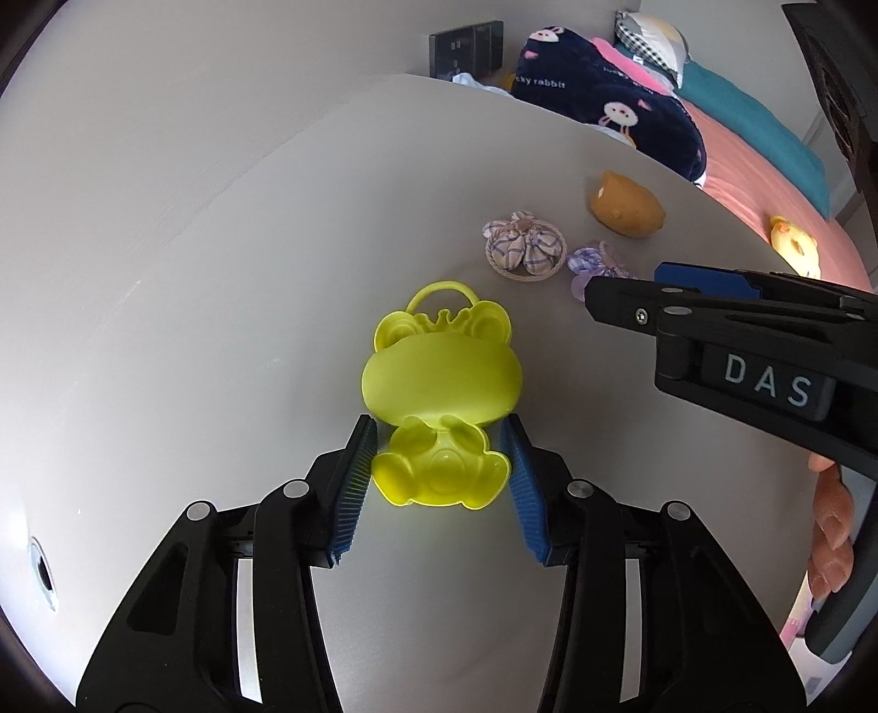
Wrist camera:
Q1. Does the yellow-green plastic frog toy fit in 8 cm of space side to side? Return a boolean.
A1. true

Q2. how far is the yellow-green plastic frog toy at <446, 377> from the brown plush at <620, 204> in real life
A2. ~13.3 cm

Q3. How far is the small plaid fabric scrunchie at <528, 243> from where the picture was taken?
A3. ~14.8 cm

